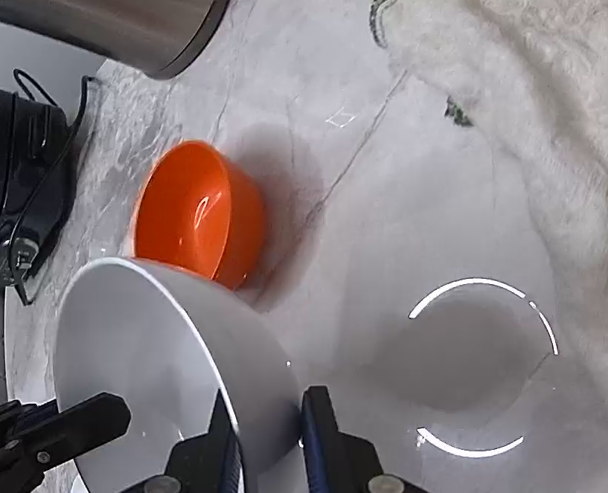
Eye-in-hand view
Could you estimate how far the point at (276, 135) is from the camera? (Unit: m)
About 0.29 m.
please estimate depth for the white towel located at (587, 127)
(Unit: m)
About 0.15 m.
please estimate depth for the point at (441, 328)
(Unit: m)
About 0.20 m.
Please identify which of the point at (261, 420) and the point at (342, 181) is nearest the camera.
The point at (261, 420).
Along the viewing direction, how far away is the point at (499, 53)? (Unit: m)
About 0.15 m.
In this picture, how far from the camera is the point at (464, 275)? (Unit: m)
About 0.21 m.
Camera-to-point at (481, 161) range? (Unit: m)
About 0.21 m.
